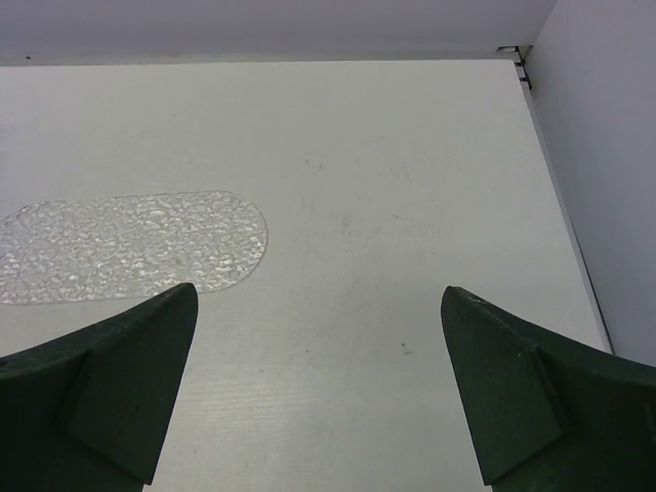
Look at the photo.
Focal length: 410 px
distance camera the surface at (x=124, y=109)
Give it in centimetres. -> 49.9 centimeters.
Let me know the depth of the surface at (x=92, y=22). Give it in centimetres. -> 52.5 centimeters.
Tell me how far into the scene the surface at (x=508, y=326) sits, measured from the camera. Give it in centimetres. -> 10.0 centimeters.
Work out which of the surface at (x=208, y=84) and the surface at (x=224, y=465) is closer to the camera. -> The surface at (x=224, y=465).
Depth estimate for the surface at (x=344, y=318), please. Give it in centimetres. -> 38.0 centimeters.
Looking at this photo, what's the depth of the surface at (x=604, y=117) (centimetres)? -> 42.1 centimeters.
